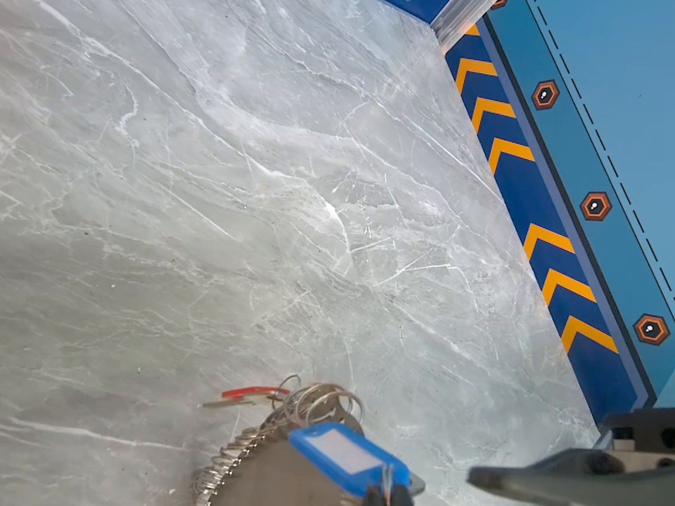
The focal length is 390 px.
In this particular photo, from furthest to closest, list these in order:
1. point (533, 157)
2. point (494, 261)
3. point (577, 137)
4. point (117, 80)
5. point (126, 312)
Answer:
point (533, 157), point (577, 137), point (494, 261), point (117, 80), point (126, 312)

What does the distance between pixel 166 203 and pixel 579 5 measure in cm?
67.1

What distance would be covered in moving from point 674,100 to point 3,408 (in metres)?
0.755

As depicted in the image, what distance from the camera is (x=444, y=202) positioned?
52.9cm

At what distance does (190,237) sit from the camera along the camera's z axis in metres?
0.309

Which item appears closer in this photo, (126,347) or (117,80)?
(126,347)

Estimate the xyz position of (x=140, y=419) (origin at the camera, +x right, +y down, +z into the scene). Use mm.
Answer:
(-115, 93, 245)

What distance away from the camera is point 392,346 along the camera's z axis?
1.237ft

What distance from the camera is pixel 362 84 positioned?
52.2 centimetres

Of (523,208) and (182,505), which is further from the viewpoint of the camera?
(523,208)

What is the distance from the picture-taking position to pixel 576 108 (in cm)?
61.0

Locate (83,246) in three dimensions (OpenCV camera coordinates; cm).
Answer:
(-15.5, -0.2, 26.8)

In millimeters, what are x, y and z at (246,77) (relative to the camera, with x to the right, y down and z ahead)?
(-84, -157, 407)

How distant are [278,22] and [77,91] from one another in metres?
0.241

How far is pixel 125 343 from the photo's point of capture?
25.8 centimetres

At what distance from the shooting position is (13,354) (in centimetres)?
22.8

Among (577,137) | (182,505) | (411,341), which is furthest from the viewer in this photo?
(577,137)

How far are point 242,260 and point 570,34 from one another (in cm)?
62.9

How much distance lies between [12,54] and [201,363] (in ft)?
0.731

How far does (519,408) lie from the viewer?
45.3 centimetres

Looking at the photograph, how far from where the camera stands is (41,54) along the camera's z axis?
30.4cm

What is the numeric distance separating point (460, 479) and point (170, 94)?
0.412 m

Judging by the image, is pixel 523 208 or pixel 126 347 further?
pixel 523 208
